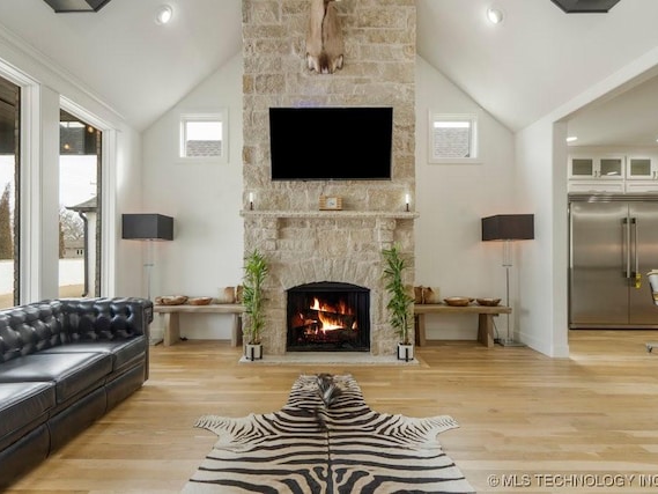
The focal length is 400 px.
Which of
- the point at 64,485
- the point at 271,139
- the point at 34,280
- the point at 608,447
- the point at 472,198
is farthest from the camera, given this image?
the point at 472,198

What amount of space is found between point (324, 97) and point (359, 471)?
149 inches

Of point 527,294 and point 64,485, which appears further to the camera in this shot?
point 527,294

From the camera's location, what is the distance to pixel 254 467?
2189 mm

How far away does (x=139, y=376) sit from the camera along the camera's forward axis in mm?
3384

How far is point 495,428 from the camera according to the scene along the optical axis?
2.69 meters

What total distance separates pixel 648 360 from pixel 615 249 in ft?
6.99

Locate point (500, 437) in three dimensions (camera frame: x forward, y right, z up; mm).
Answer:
(2558, 1103, -1230)

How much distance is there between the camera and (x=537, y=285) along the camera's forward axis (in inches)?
192

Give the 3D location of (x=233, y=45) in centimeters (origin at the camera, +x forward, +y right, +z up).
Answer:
(516, -125, 262)

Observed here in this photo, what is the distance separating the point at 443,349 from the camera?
4908 mm

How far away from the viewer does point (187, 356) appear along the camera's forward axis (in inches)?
178

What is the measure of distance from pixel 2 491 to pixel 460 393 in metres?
3.07

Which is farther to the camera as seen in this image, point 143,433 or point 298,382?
point 298,382

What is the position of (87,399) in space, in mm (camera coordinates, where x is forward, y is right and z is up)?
(2628, -1604, -1013)

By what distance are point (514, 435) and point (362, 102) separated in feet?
11.7

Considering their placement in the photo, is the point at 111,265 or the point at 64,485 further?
the point at 111,265

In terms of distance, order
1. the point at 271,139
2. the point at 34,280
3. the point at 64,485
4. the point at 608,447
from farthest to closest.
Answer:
the point at 271,139 > the point at 34,280 > the point at 608,447 > the point at 64,485

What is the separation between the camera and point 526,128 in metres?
5.17

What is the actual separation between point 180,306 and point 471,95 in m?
4.73

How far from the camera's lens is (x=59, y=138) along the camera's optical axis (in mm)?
3894

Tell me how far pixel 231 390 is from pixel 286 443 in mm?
1127

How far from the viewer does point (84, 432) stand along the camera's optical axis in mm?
2636
